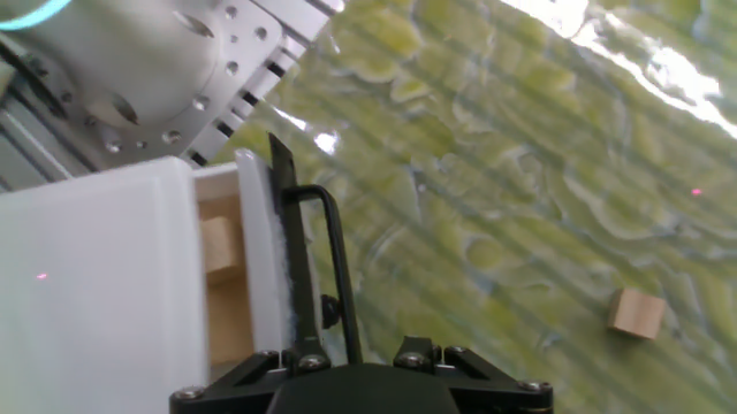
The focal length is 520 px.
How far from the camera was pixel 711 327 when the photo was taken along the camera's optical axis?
0.396m

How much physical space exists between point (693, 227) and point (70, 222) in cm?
44.2

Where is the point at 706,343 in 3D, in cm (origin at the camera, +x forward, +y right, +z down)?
(39.5, 25.3, 10.7)

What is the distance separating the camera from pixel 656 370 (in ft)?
1.304

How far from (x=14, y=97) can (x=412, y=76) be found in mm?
459

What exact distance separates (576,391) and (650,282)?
10.4cm

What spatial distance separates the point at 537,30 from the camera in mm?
480

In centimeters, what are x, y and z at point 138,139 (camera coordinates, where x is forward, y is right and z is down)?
(53.2, -23.8, -6.4)

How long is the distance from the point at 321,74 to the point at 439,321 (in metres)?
0.264

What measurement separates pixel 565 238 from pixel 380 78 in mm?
225

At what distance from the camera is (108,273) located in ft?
0.925

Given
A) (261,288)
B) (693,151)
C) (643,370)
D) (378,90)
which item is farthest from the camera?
(378,90)

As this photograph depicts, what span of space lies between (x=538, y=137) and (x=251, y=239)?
11.19 inches

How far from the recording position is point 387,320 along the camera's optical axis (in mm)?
448

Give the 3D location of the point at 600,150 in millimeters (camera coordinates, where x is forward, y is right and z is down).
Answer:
(444, 194, -45)

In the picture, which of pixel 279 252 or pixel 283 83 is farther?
pixel 283 83

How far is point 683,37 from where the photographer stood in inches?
17.76

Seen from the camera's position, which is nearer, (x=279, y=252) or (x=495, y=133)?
(x=279, y=252)

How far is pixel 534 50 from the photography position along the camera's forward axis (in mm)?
476

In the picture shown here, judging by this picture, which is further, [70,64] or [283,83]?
[283,83]

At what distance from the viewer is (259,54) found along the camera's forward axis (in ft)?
1.726

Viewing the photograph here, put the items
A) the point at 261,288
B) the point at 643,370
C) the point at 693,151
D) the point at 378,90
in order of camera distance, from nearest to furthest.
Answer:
the point at 261,288
the point at 643,370
the point at 693,151
the point at 378,90

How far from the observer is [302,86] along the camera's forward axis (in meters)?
0.519
